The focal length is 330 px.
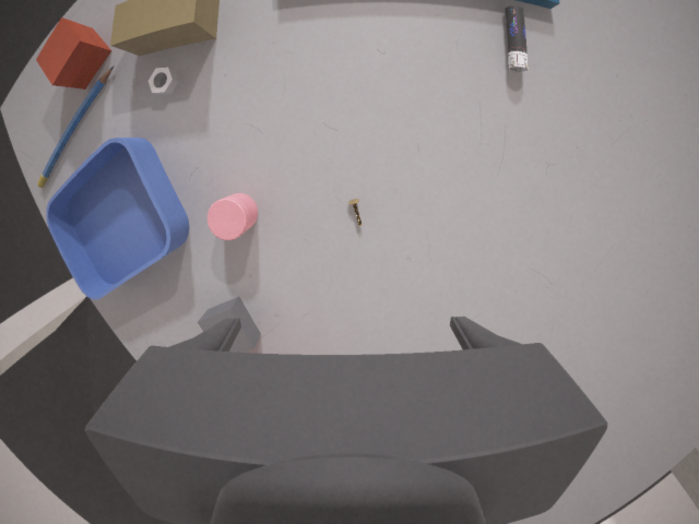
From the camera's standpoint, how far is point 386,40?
0.189 metres

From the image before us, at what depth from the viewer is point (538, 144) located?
0.210m

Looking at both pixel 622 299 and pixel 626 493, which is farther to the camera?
pixel 626 493

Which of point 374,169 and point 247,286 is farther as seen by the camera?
point 247,286

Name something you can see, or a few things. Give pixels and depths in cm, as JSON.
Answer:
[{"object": "bolt", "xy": [356, 210], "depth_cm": 22.4}, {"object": "battery", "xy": [517, 38], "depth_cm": 17.3}, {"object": "cylinder", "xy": [232, 216], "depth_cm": 20.0}, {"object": "block", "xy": [234, 311], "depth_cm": 23.4}, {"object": "nut", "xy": [157, 79], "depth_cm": 19.0}, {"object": "tray", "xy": [116, 215], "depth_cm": 22.5}]

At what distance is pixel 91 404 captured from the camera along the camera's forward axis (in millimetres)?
1341

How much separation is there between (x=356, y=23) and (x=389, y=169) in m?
0.108

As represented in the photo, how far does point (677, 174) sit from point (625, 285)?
135 millimetres

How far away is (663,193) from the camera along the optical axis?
0.217 m

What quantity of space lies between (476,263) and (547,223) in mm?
70

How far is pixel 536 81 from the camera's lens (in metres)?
0.194

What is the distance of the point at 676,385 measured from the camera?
307 mm

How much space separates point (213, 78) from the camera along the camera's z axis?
196mm

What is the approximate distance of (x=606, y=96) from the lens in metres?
0.192

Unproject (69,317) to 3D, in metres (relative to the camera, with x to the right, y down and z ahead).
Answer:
(-1.334, 0.263, 1.152)

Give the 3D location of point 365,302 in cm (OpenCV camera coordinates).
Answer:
(1.2, 3.2, 25.2)

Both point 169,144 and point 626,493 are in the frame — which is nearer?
point 169,144

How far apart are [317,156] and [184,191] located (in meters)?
0.105
